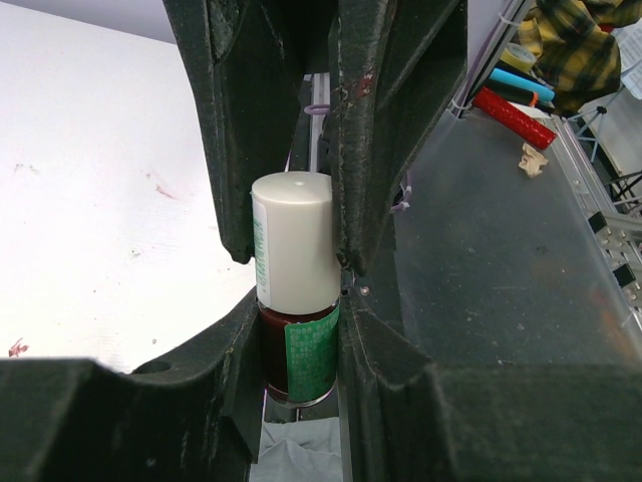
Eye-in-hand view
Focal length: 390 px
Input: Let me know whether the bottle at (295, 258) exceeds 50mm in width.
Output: no
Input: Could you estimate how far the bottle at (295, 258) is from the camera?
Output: 99mm or so.
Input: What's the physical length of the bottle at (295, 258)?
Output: Roughly 69mm at its longest.
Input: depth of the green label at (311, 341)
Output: Maybe 108mm.
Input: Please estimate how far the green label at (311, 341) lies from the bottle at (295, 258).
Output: My estimate is 25mm.
